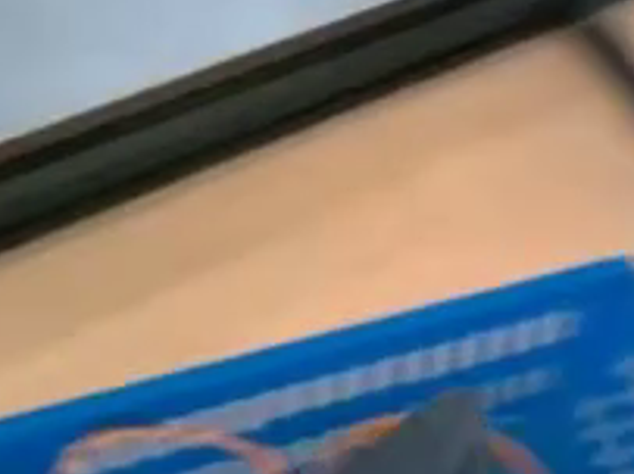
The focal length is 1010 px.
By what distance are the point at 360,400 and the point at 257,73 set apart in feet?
0.371

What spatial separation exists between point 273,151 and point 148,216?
4.2 centimetres

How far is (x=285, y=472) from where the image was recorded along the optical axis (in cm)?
24.5

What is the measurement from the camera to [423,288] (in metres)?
0.293

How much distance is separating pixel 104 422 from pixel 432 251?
0.383 ft

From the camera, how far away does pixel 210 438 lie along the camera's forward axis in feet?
0.761

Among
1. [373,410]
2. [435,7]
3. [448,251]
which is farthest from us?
[435,7]

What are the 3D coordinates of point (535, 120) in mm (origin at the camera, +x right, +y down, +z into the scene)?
(71, -38, 325)

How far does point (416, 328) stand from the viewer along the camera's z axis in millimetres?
225

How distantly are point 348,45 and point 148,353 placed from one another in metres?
0.109

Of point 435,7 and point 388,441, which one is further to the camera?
point 435,7

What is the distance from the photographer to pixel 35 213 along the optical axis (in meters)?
0.295

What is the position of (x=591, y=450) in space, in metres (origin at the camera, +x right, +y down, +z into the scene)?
(0.072, 0.056, 0.257)

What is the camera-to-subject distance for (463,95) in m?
0.329

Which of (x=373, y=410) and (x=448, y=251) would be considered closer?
(x=373, y=410)

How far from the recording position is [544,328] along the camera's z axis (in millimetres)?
242

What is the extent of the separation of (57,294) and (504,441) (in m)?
0.128

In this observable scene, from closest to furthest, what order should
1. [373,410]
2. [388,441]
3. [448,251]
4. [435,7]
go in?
1. [388,441]
2. [373,410]
3. [448,251]
4. [435,7]

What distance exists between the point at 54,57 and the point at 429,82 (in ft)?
3.788

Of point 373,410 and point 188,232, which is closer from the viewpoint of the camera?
point 373,410

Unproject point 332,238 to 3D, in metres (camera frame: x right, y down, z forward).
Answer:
(0.006, 0.001, 0.301)

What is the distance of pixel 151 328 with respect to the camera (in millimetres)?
286

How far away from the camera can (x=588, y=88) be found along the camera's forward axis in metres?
0.331
